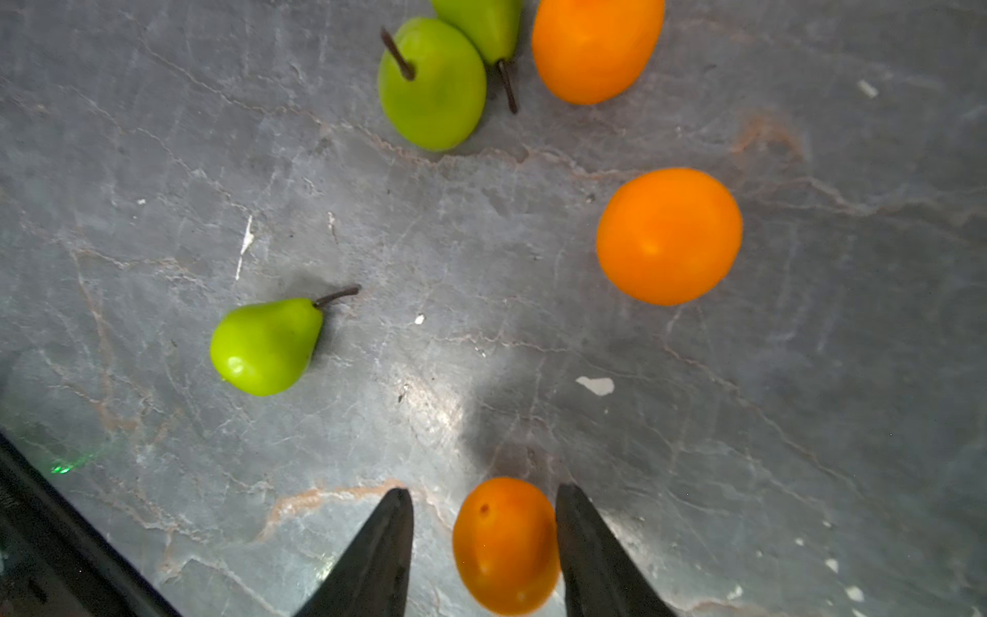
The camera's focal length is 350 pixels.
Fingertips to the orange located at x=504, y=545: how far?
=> around 11 millimeters
